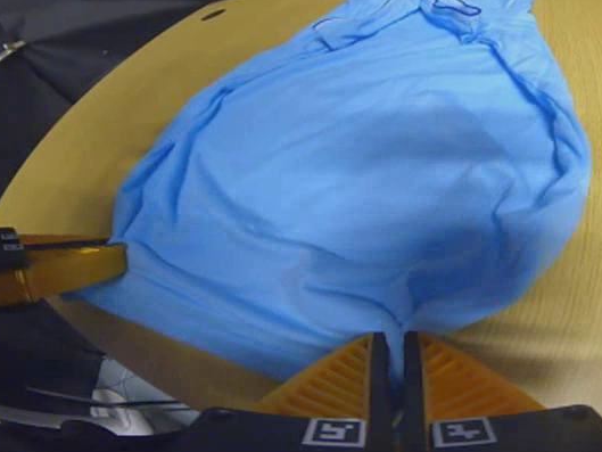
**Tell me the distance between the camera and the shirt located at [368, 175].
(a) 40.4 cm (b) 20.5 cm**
(b) 20.5 cm

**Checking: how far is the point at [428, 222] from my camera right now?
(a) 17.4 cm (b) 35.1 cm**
(a) 17.4 cm

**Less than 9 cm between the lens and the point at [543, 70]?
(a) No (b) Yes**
(a) No

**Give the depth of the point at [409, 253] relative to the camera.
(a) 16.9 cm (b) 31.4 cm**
(a) 16.9 cm

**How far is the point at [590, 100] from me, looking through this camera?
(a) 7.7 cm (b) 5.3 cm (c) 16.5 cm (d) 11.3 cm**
(c) 16.5 cm

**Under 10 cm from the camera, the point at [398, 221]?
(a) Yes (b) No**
(b) No

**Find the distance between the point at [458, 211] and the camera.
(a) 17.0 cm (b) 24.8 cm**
(a) 17.0 cm

